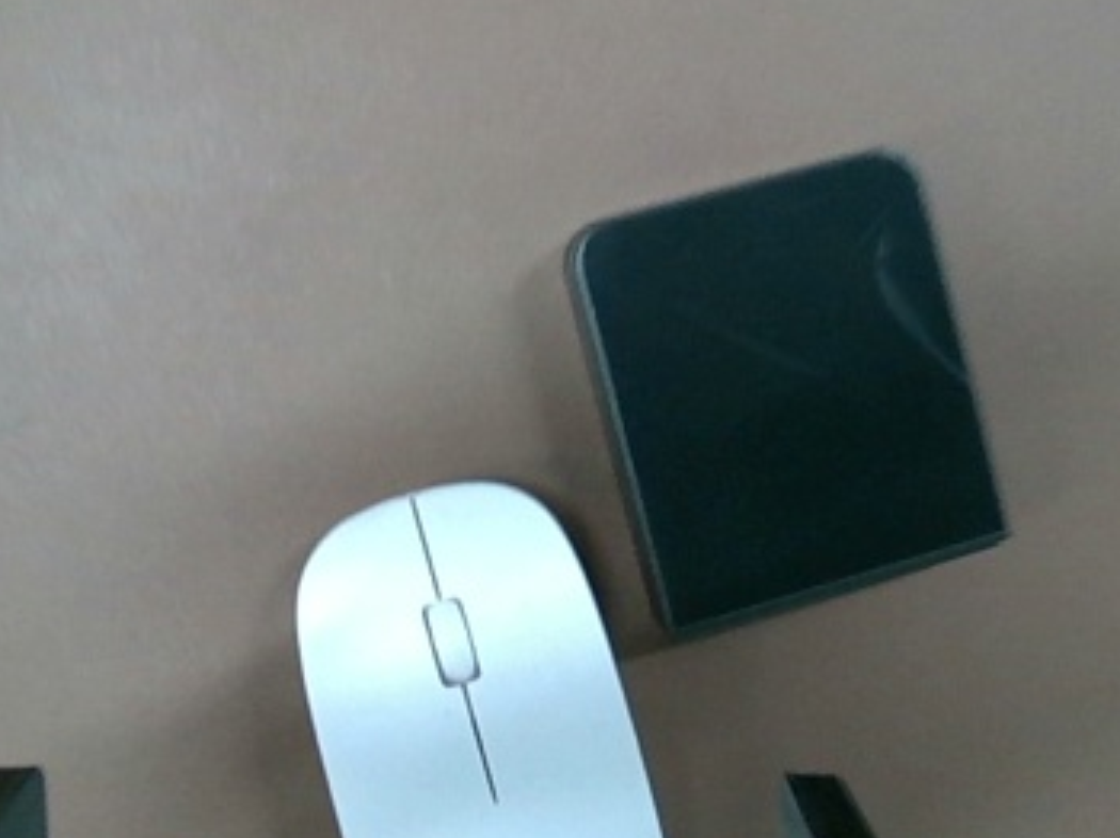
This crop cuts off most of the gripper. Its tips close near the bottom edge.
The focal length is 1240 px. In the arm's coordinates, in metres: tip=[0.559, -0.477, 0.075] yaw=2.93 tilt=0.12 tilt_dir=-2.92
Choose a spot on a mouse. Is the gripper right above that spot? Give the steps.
Mouse: at (484, 762)
Going straight down, the gripper lands at: (400, 670)
Offset right in the image ~ 0.015 m
Offset up in the image ~ -0.018 m
Image right, in the arm's axes = (cos(yaw), sin(yaw)) = (cos(2.93), sin(2.93)) = (-0.978, 0.210)
Image up, in the arm's axes = (-sin(yaw), cos(yaw)) = (-0.210, -0.978)
Move = offset right * image right + offset up * image up = 0.015 * (-0.978, 0.210) + (-0.018) * (-0.210, -0.978) = (-0.011, 0.021) m
Target = tip + move = (0.559, -0.477) + (-0.011, 0.021) = (0.548, -0.456) m
Length of the move = sqrt((-0.011)**2 + 0.021**2) = 0.024 m
Lined up (within 0.02 m)? 0.024 >= 0.02, so no
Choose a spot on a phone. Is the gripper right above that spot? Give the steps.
Phone: at (792, 388)
Going straight down, the gripper lands at: (400, 670)
Offset right in the image ~ 0.078 m
Offset up in the image ~ 0.047 m
Image right, in the arm's axes = (cos(yaw), sin(yaw)) = (cos(2.93), sin(2.93)) = (-0.978, 0.210)
Image up, in the arm's axes = (-sin(yaw), cos(yaw)) = (-0.210, -0.978)
Move = offset right * image right + offset up * image up = 0.078 * (-0.978, 0.210) + 0.047 * (-0.210, -0.978) = (-0.086, -0.030) m
Target = tip + move = (0.559, -0.477) + (-0.086, -0.030) = (0.473, -0.507) m
Length of the move = sqrt((-0.086)**2 + (-0.030)**2) = 0.091 m
Lined up (within 0.02 m)? 0.091 >= 0.02, so no
